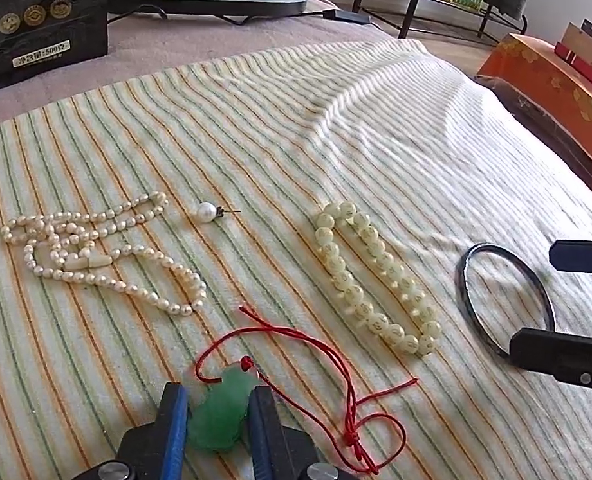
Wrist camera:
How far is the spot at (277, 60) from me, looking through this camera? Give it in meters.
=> 0.295m
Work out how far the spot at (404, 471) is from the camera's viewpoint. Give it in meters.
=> 0.116m
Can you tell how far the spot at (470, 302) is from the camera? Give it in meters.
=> 0.172m
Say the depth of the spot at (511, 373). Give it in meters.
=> 0.156m
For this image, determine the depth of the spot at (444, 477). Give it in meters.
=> 0.117m
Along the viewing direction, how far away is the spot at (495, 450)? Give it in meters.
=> 0.128m
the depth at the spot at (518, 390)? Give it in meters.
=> 0.151m
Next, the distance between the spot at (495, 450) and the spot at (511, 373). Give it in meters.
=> 0.040m
